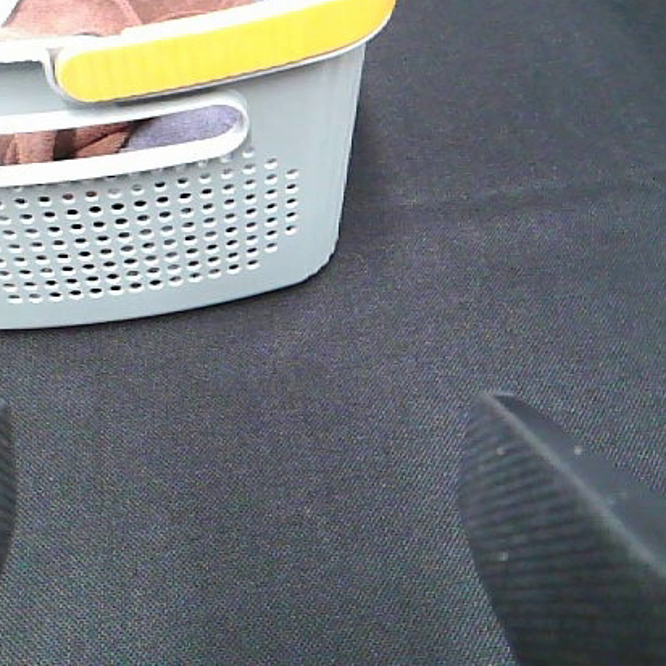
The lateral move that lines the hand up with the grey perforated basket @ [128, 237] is 2 inches left.
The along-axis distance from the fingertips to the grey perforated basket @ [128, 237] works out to 10 inches.
